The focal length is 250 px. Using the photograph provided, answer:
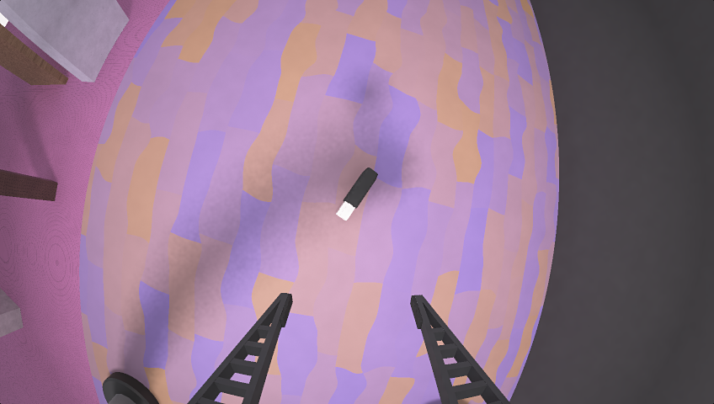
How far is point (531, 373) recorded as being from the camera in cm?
40.2

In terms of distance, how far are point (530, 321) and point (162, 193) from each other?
535 mm

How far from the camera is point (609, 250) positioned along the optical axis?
0.320 metres

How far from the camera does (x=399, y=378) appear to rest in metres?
0.257

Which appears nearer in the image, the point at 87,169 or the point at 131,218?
the point at 131,218

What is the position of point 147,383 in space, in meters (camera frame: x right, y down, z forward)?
(-0.256, 0.222, 0.179)

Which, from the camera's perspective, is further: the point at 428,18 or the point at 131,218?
the point at 428,18

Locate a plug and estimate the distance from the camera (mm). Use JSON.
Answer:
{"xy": [357, 193], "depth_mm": 243}

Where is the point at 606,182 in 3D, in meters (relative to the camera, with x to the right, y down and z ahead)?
(0.520, -0.041, 0.348)

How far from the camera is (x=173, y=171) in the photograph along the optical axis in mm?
212

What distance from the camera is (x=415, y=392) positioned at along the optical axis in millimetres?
261

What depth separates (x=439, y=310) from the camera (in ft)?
0.898

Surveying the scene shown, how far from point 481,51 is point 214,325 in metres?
0.513

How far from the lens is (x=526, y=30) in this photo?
37.3 cm

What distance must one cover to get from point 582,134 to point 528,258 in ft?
1.246

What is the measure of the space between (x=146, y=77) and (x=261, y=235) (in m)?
0.240

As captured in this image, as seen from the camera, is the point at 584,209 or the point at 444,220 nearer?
the point at 444,220

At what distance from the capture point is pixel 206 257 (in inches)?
8.53
